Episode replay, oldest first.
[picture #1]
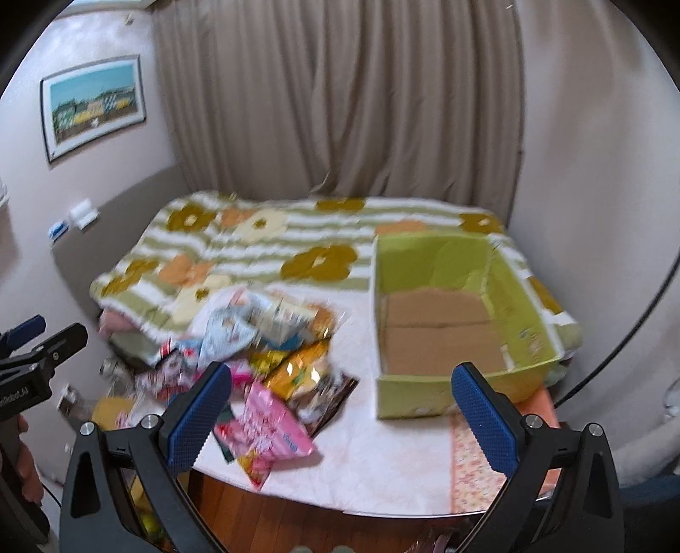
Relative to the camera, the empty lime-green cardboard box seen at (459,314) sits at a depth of 447mm.
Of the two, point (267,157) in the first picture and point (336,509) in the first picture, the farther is point (267,157) in the first picture.
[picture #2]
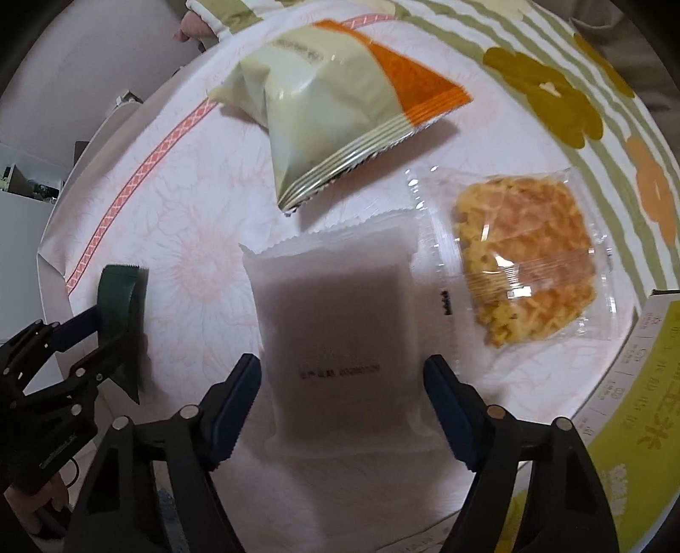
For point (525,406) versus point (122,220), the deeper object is point (122,220).
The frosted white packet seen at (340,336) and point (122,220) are 175mm apart.
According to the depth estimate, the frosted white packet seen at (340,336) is 111mm from the camera.
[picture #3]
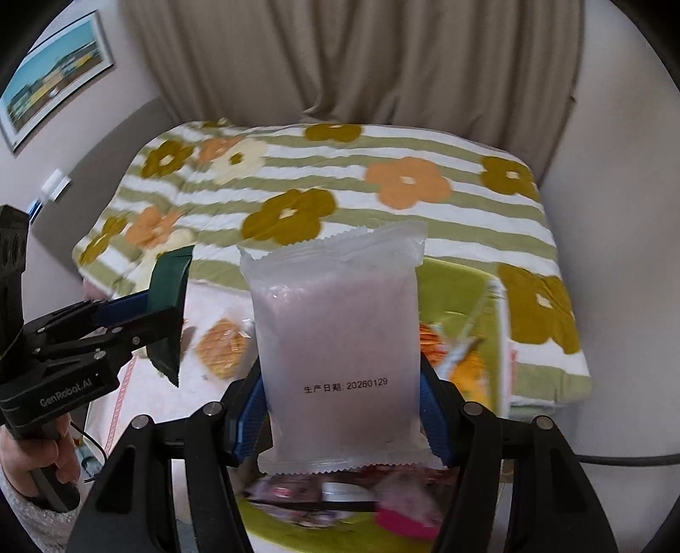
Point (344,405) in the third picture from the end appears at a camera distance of 351mm.
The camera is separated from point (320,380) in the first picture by 300mm.
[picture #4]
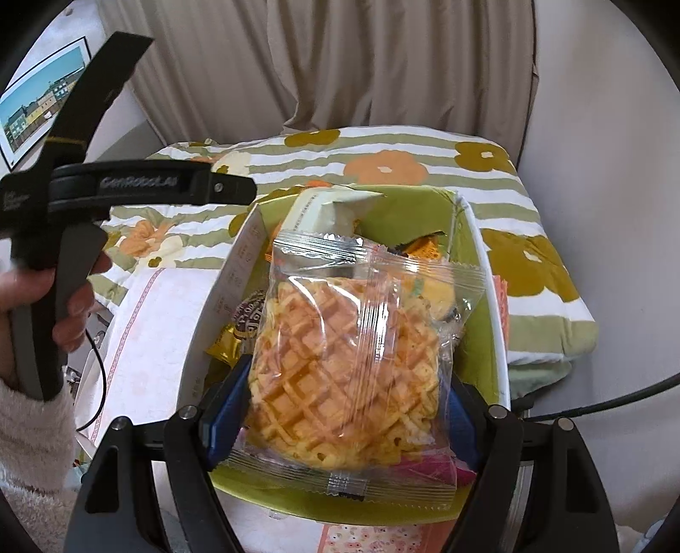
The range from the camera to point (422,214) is 289mm.
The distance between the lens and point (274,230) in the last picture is 313mm.
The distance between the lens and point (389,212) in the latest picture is 291mm.
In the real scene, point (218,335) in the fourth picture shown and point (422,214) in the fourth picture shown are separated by 257mm, point to point.
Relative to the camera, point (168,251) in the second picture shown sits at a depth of 129mm.
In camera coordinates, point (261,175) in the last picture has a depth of 941mm.
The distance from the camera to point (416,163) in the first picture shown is 1343mm.
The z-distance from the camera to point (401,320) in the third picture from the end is 108mm.
